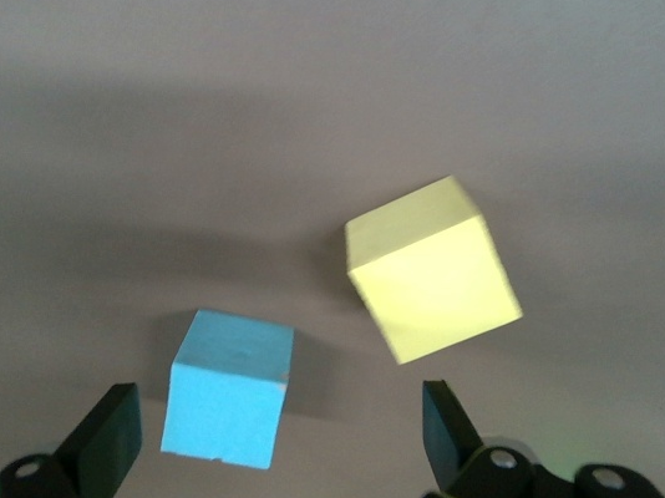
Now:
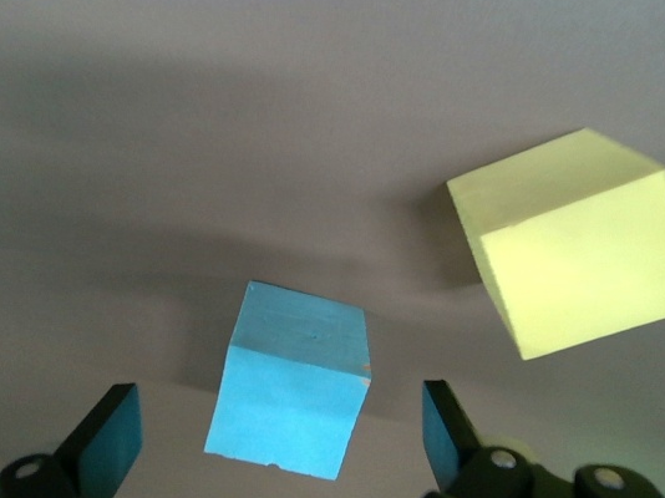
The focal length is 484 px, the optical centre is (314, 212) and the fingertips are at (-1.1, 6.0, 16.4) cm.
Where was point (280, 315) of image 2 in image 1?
[219, 337]
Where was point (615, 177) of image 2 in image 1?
[447, 221]
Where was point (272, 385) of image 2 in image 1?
[211, 393]
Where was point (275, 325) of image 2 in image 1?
[214, 345]
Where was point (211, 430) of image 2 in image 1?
[164, 432]
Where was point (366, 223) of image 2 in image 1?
[286, 257]
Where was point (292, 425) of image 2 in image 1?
[229, 425]
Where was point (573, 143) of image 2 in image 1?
[434, 190]
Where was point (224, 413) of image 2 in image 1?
[174, 419]
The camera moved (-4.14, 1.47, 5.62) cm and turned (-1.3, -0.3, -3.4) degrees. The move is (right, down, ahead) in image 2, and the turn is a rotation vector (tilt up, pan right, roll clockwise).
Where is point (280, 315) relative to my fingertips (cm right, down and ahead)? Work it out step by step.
In image 1: (219, 337)
Lens distortion: small
Corrected for the turn = (219, 337) rotated by (1.3, 0.3, 3.4) degrees = (215, 320)
Shift in x = 215 - 280 = -65 px
Pixels from centre = 215 - 314 = -99 px
Depth = (focal length * move right - pixels from centre * move ahead) / shift = (484 * (-4.14) - (-99) * 5.62) / (-65) = (-2003.76 - (-556.38)) / (-65) = -1447.38 / (-65) = 22.3 cm
Right of the camera = (x - centre x) * depth / focal length = (280 - 314) * 22.3 / 484 = -1.6 cm
Down from the camera = (y - centre y) * depth / focal length = (315 - 212) * 22.3 / 484 = 4.7 cm
From the fingertips = (right, down, depth) - fingertips = (-1.6, 4.7, 22.3) - (-1.1, 6.0, 16.4) = (-0.5, -1.3, 5.9) cm
Would the fingertips close on that exact spot? no
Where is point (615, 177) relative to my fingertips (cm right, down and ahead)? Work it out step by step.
In image 1: (447, 221)
Lens distortion: small
Corrected for the turn = (447, 221) rotated by (1.3, 0.3, 3.4) degrees = (449, 218)
Shift in x = 449 - 615 = -166 px
Pixels from centre = 449 - 314 = 135 px
Depth = (focal length * move right - pixels from centre * move ahead) / shift = (484 * (-4.14) - 135 * 5.62) / (-166) = (-2003.76 - 758.7) / (-166) = -2762.46 / (-166) = 16.6 cm
Right of the camera: about 10.5 cm
Down from the camera: about -1.2 cm
From the fingertips = (right, down, depth) - fingertips = (10.5, -1.2, 16.6) - (-1.1, 6.0, 16.4) = (11.6, -7.2, 0.2) cm
Would the fingertips close on that exact spot? no
